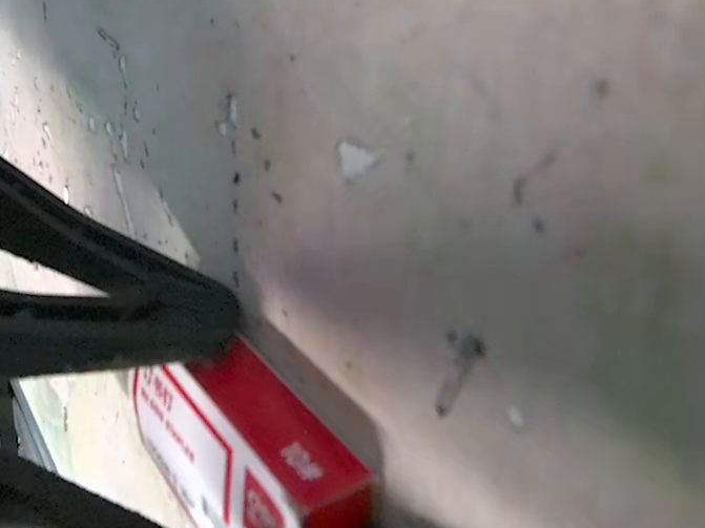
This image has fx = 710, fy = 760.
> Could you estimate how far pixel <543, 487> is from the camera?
Around 7.6 centimeters
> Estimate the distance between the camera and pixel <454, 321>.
Around 8.0 centimeters
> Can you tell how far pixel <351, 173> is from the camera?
Around 8.8 centimeters
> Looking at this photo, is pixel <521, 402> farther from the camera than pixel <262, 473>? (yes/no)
No
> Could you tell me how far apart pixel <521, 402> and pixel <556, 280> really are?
Around 1.3 centimeters
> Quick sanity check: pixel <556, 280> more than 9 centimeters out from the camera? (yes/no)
No
